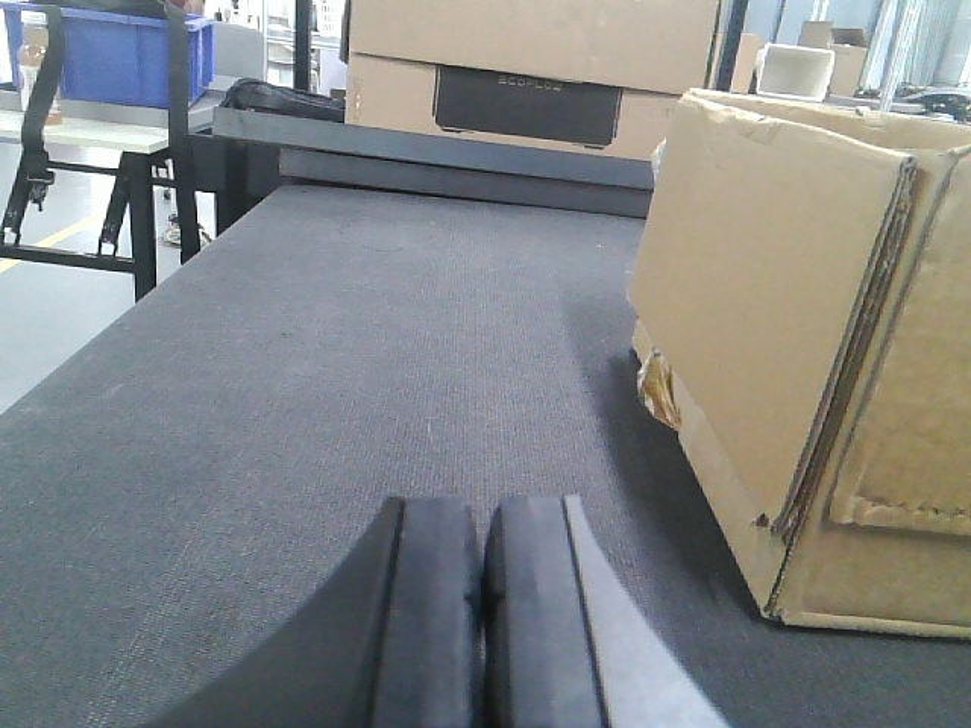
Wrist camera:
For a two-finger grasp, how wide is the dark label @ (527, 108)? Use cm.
7.2cm
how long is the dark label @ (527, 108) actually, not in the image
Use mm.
237mm
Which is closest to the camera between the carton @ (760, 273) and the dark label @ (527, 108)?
the carton
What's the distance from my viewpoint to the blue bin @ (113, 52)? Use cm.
131.4cm
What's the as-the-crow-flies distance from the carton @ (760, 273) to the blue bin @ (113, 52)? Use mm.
1308mm
